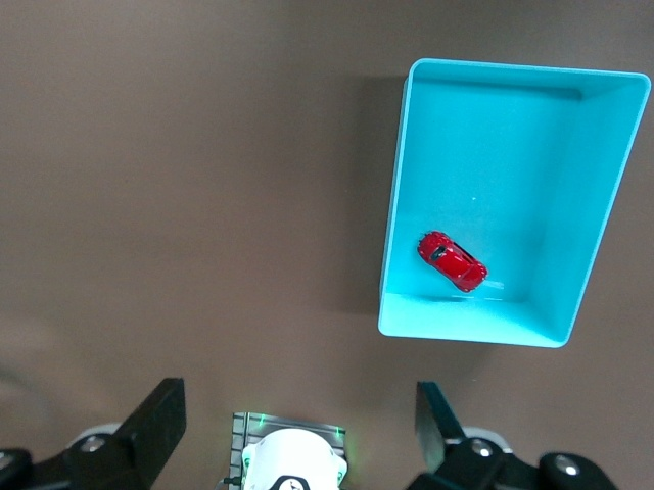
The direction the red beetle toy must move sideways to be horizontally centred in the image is left.
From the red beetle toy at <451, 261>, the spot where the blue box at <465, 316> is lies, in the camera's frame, 22mm right, 75mm down and 8mm forward.
